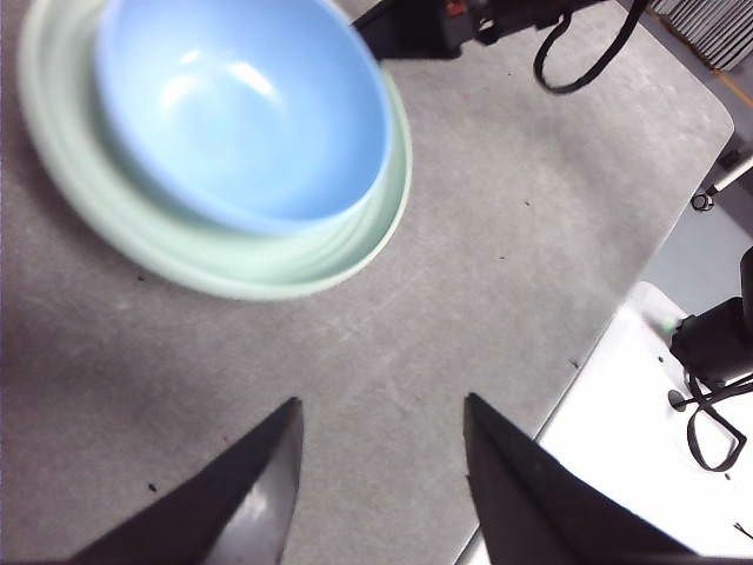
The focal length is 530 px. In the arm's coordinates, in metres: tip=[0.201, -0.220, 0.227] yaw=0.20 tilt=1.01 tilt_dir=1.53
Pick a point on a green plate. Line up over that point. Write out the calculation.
Green plate: pixel (215, 259)
Going straight down, the gripper lands at: (251, 552)
Error right in the picture ≈ -0.047 m
Error up in the picture ≈ 0.138 m
Picture right, in the arm's axes = (cos(yaw), sin(yaw)) = (cos(0.20), sin(0.20)) = (0.980, 0.199)
Picture up, in the arm's axes = (-sin(yaw), cos(yaw)) = (-0.199, 0.980)
Move = error right * picture right + error up * picture up = -0.047 * (0.980, 0.199) + 0.138 * (-0.199, 0.980) = (-0.074, 0.126) m
Goal = tip + move = (0.201, -0.220) + (-0.074, 0.126) = (0.127, -0.094) m
Length of the move = sqrt((-0.074)^2 + 0.126^2) = 0.146 m
Lined up before the move (within 0.02 m)? 0.146 >= 0.02, so no
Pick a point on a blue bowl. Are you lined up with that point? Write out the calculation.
Blue bowl: pixel (250, 105)
Going straight down, the gripper lands at: (251, 552)
Error right in the picture ≈ -0.047 m
Error up in the picture ≈ 0.233 m
Picture right, in the arm's axes = (cos(yaw), sin(yaw)) = (cos(0.20), sin(0.20)) = (0.980, 0.199)
Picture up, in the arm's axes = (-sin(yaw), cos(yaw)) = (-0.199, 0.980)
Move = error right * picture right + error up * picture up = -0.047 * (0.980, 0.199) + 0.233 * (-0.199, 0.980) = (-0.092, 0.219) m
Goal = tip + move = (0.201, -0.220) + (-0.092, 0.219) = (0.109, -0.001) m
Length of the move = sqrt((-0.092)^2 + 0.219^2) = 0.238 m
Lined up (within 0.02 m)? 0.238 >= 0.02, so no
